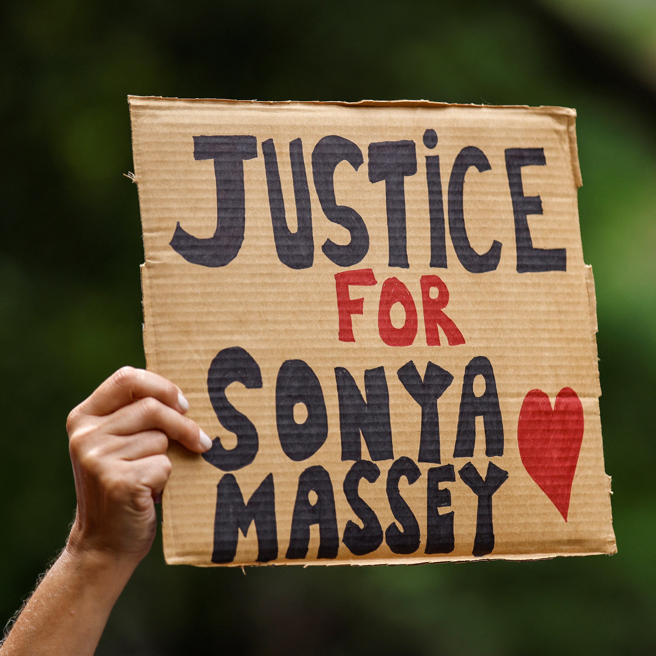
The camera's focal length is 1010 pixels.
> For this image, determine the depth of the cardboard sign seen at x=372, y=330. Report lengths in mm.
602
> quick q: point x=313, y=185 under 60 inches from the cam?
Yep.
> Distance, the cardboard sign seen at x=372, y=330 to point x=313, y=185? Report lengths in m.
0.095
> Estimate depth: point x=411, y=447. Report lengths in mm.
596
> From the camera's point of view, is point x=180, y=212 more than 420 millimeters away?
Yep.
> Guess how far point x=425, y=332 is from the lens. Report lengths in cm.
60.7
